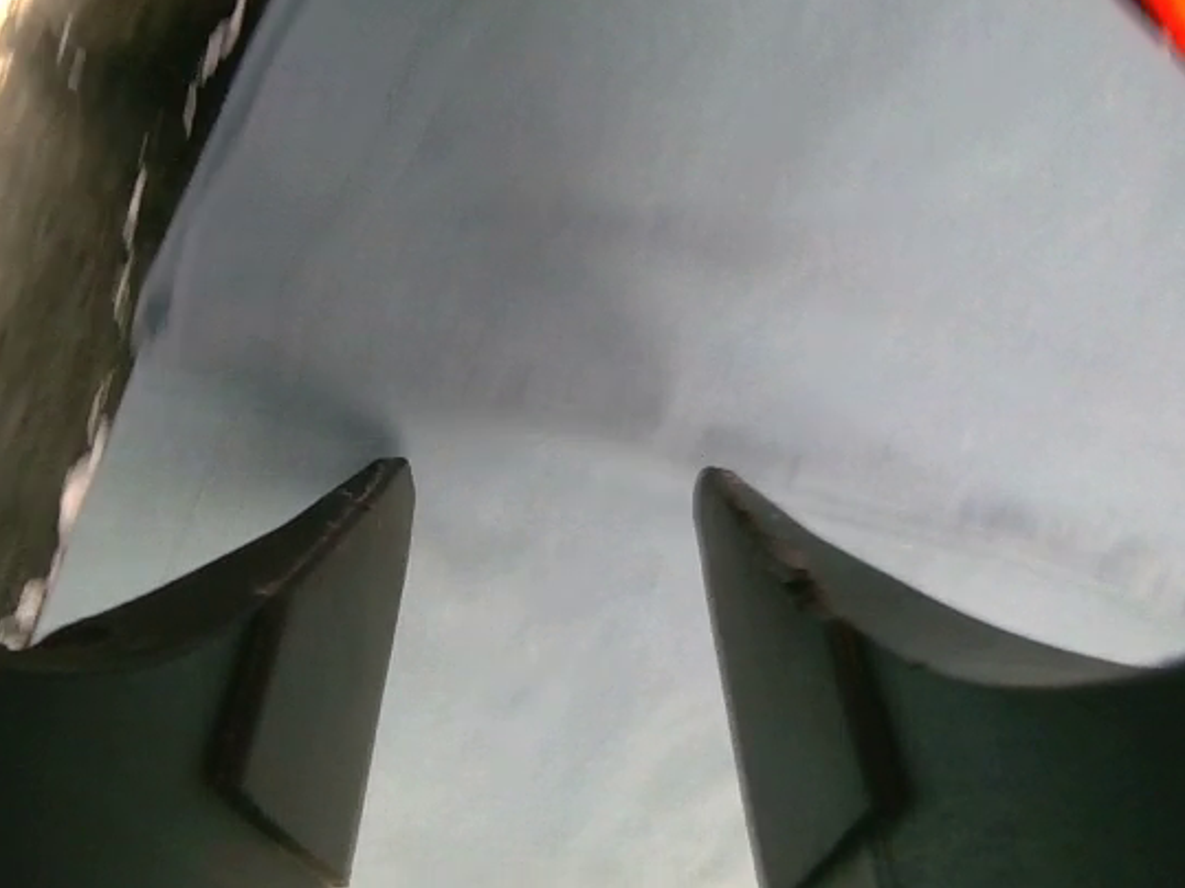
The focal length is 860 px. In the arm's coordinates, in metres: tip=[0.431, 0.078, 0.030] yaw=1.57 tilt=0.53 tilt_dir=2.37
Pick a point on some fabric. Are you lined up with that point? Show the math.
Fabric: at (632, 165)
Spot straight below the gripper: (520, 439)
Gap right in the image: about 0.020 m
Gap up in the image: about 0.051 m
Image right, in the arm's axes = (cos(yaw), sin(yaw)) = (cos(1.57), sin(1.57)) = (0.001, 1.000)
Image up, in the arm's axes = (-sin(yaw), cos(yaw)) = (-1.000, 0.001)
Move = gap right * image right + gap up * image up = 0.020 * (0.001, 1.000) + 0.051 * (-1.000, 0.001) = (-0.051, 0.020) m
Target = tip + move = (0.431, 0.078) + (-0.051, 0.020) = (0.380, 0.098) m
Length of the move = sqrt((-0.051)^2 + 0.020^2) = 0.055 m
Lined up (within 0.02 m)? 0.055 >= 0.02, so no
